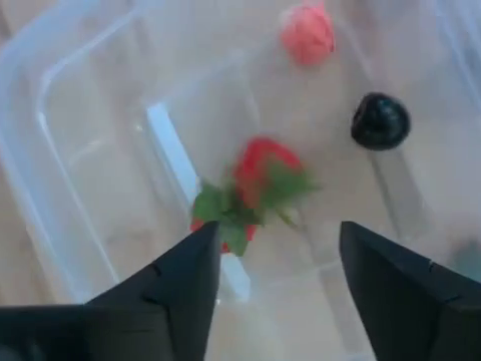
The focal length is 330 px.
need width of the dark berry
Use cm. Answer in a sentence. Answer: In reality, the dark berry is 2.5cm wide.
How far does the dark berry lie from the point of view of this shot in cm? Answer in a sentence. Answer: In this image, the depth of the dark berry is roughly 14.2cm.
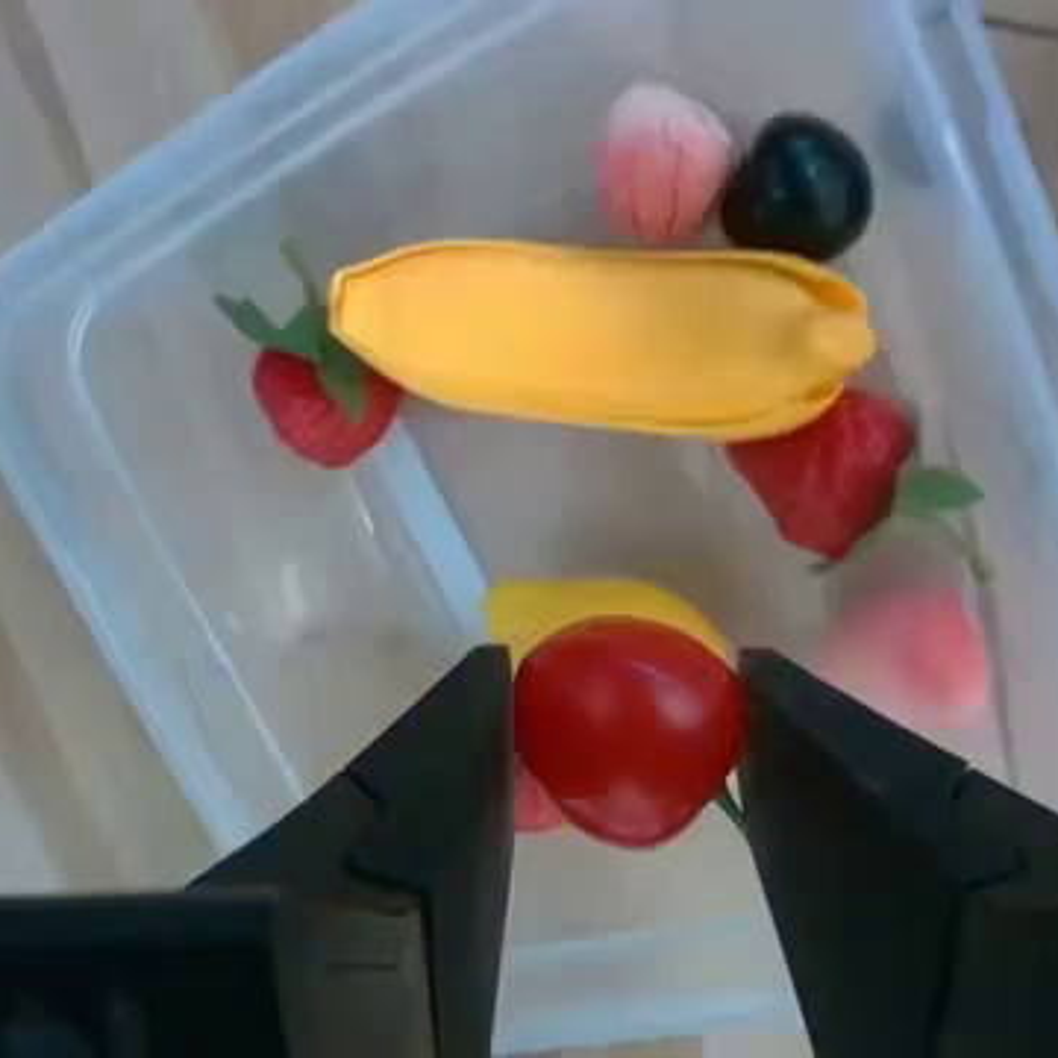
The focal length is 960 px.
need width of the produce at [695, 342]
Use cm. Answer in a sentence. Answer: In reality, the produce at [695, 342] is 3.2cm wide.
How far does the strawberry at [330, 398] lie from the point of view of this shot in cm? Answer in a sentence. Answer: In this image, the depth of the strawberry at [330, 398] is roughly 19.3cm.
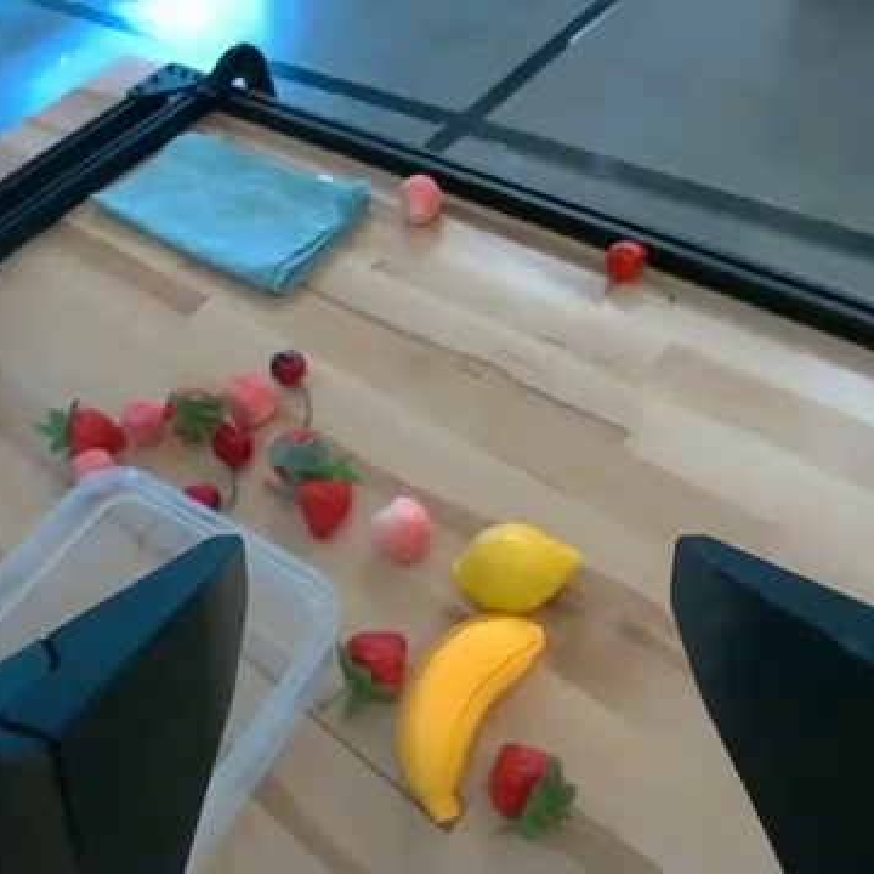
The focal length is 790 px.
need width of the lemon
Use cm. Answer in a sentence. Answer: In reality, the lemon is 4.7cm wide.
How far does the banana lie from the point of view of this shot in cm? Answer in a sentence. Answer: In this image, the depth of the banana is roughly 36.6cm.
